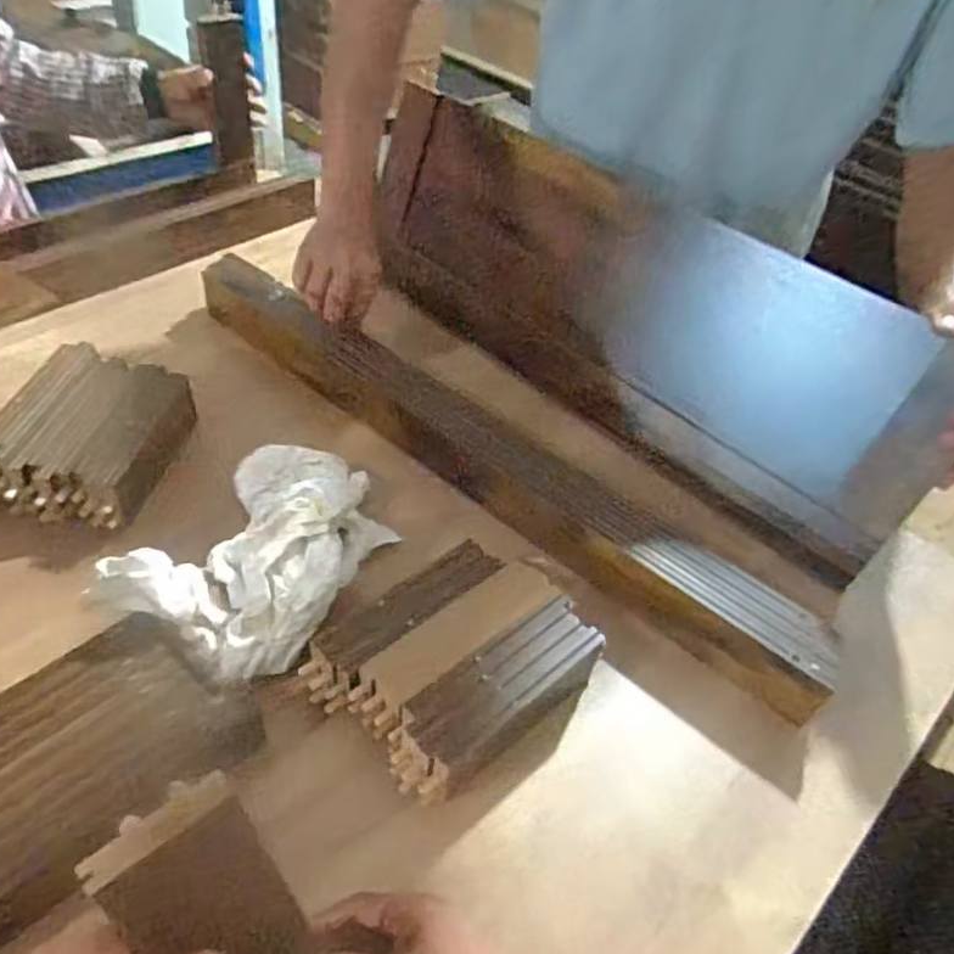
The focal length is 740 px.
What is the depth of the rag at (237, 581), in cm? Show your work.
Opposite edges: (110, 608), (332, 453)
Physical size ≈ 23.9 cm
Size in pixels = sqrt((332 - 110)^2 + (608 - 453)^2) = 271 px
Depth = focal length * physical size / size in pixels = 740 * 23.9 / 271 = 65.3 cm
